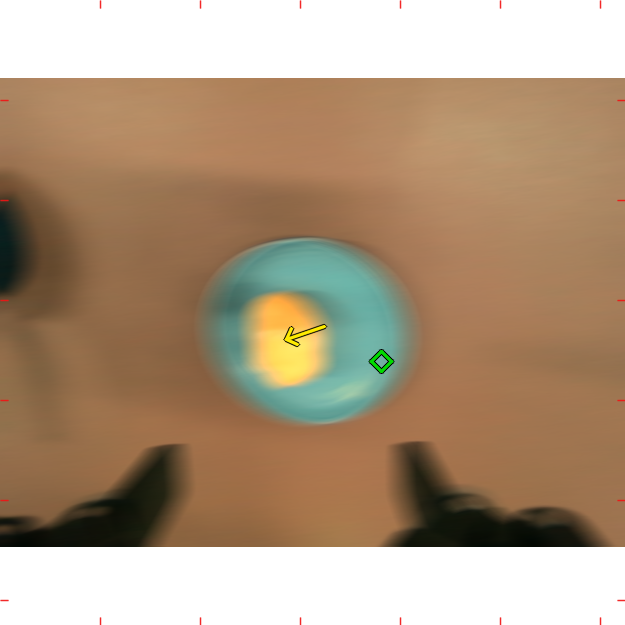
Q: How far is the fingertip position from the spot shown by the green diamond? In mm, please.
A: 223 millimeters
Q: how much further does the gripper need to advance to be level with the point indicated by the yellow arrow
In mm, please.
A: 177 millimeters
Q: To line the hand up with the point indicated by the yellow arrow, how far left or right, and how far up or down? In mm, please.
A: left by 13 millimeters, up by 17 millimeters
